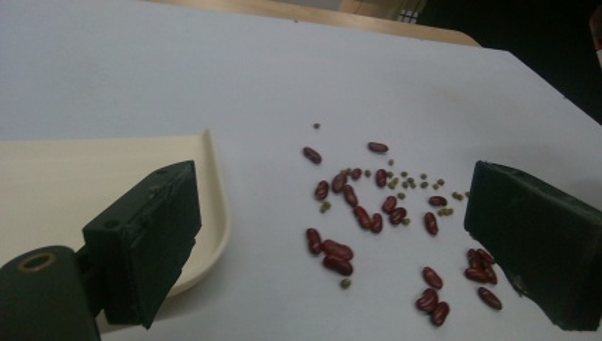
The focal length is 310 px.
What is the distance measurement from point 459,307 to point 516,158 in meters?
0.202

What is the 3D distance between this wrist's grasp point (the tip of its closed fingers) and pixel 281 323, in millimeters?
75

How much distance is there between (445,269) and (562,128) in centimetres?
33.2

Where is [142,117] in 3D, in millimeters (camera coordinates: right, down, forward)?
(-106, -36, 206)

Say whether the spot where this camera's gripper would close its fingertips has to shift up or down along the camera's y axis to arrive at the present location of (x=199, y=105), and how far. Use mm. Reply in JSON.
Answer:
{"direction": "up", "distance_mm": 56}

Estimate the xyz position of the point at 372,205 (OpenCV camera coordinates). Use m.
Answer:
(0.049, 0.024, 0.211)

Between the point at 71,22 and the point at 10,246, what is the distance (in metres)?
0.204

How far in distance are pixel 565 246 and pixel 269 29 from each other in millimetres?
337

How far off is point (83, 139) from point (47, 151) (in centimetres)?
1.8

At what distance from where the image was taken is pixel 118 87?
0.715 ft

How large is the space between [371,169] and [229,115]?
0.375 ft

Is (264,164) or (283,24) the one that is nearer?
(264,164)

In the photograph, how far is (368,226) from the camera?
19.7cm

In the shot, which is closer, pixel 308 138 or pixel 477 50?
pixel 308 138

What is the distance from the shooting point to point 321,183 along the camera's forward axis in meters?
0.206

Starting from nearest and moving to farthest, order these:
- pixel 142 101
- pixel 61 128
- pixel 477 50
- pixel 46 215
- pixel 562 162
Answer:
1. pixel 46 215
2. pixel 61 128
3. pixel 142 101
4. pixel 562 162
5. pixel 477 50

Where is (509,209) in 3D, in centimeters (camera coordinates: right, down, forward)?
(5.6, 1.1, 8.3)

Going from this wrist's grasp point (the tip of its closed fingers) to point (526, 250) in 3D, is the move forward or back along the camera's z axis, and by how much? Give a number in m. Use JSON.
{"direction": "back", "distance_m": 0.036}

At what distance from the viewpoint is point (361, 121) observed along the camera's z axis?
0.896 feet

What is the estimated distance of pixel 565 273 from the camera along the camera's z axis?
0.067 meters

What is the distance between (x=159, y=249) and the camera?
7.1 cm

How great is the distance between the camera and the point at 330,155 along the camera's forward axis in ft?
0.762

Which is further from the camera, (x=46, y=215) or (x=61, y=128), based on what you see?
(x=61, y=128)

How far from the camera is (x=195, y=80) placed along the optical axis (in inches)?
9.70

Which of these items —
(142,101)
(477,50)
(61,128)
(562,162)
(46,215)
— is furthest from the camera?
(477,50)

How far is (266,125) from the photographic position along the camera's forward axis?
234 mm

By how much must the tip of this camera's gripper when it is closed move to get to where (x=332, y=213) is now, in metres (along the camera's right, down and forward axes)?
(0.011, 0.020, 0.084)
